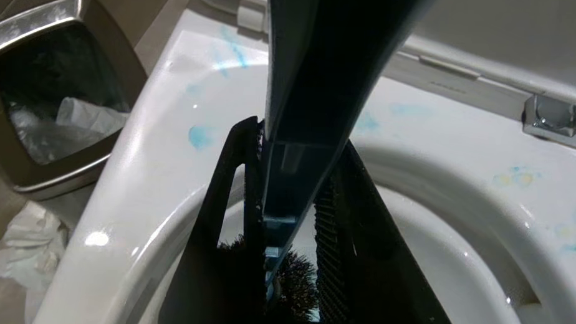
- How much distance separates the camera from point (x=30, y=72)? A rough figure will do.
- 19 inches
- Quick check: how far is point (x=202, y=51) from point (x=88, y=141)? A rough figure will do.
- 11 inches
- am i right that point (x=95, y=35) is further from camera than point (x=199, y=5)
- Yes
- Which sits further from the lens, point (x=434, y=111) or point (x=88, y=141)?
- Point (x=88, y=141)
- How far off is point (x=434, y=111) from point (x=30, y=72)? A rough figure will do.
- 19 inches
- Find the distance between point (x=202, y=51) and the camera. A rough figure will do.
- 12 inches
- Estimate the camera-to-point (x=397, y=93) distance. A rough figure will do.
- 12 inches
